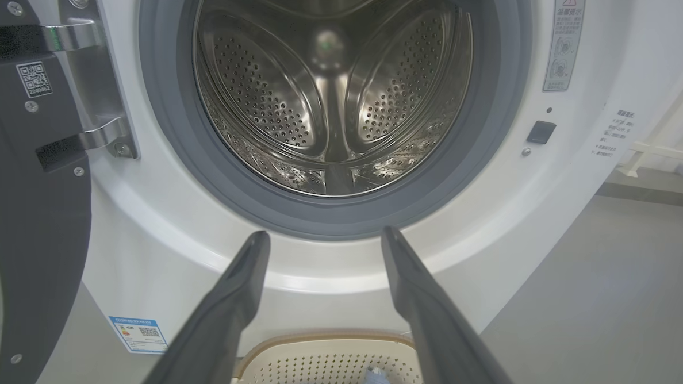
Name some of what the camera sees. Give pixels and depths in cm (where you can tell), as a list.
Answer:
- blue sticker [138,334]: 40.6 cm
- drum [333,101]

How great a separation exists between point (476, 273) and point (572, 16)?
300 millimetres

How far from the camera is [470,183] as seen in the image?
324 mm

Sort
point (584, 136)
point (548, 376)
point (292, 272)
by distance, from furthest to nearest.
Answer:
point (548, 376) > point (292, 272) > point (584, 136)

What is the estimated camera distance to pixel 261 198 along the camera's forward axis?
12.10 inches

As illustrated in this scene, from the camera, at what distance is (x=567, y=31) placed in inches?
9.17

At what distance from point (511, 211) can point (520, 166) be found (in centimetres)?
5.5

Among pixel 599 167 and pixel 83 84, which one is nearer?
pixel 83 84

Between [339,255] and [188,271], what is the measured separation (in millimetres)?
181

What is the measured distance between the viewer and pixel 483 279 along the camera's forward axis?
0.395 meters

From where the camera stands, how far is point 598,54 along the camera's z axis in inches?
9.38

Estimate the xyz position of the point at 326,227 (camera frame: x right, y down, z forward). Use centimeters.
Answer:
(-1.7, 4.3, 33.9)

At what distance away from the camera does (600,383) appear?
55.4 centimetres

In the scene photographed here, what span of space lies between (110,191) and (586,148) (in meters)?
0.467

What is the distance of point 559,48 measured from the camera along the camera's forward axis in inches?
9.49

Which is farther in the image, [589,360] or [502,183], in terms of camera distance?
[589,360]

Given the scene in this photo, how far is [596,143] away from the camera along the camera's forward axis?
0.285m

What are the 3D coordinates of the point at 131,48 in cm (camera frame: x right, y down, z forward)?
(-15.3, -10.5, 19.6)
